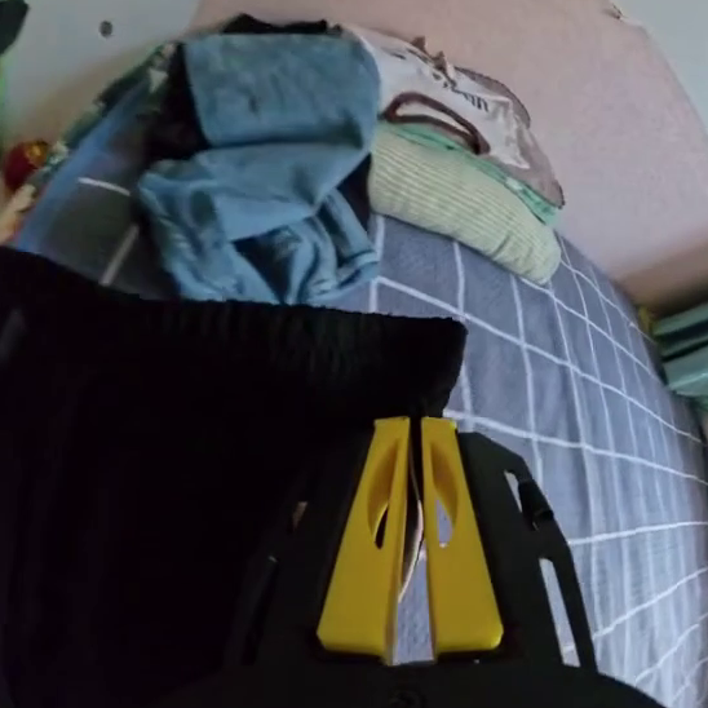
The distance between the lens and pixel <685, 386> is 40.8 inches.
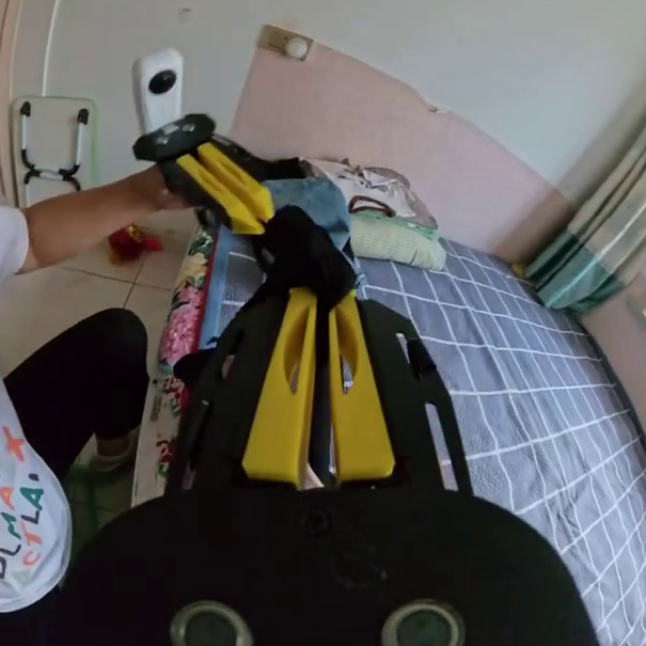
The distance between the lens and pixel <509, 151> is 45.0 inches.
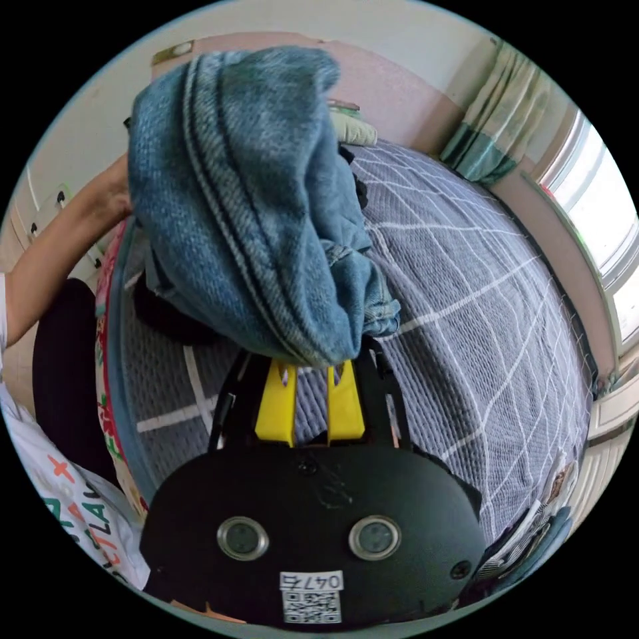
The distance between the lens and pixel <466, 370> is 9.5 inches.
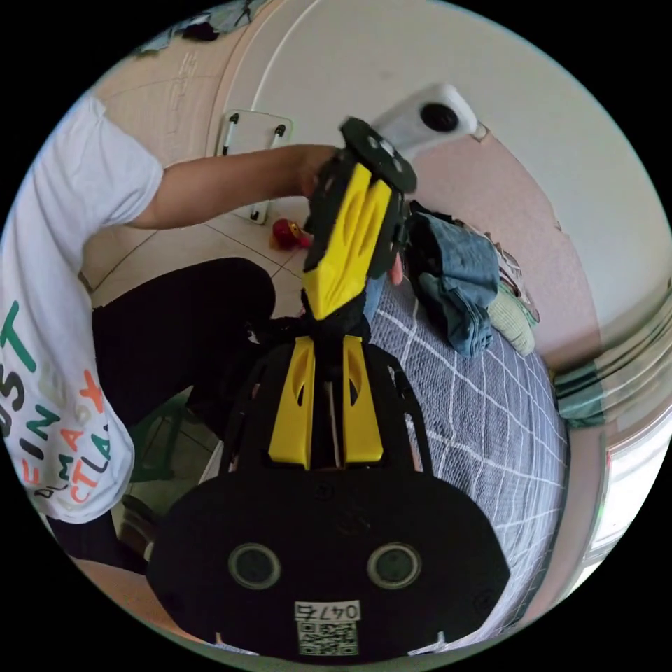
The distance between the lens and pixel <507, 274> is 23.0 inches.
